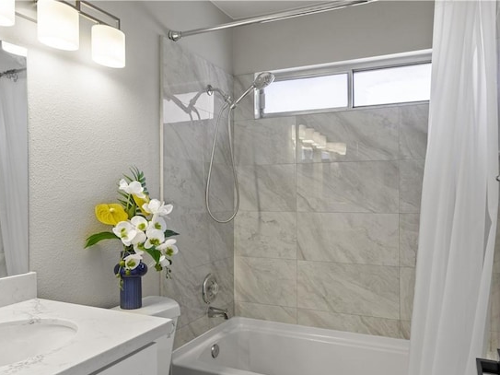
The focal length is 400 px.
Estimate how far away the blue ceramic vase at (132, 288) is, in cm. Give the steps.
Endpoints: (140, 263), (139, 308)
Real size ~ 18.7 cm
Size in pixels = sqrt((140 - 139)**2 + (308 - 263)**2) = 45 px
Depth = focal length * real size / size in pixels = 400 * 18.7 / 45 = 166.2 cm
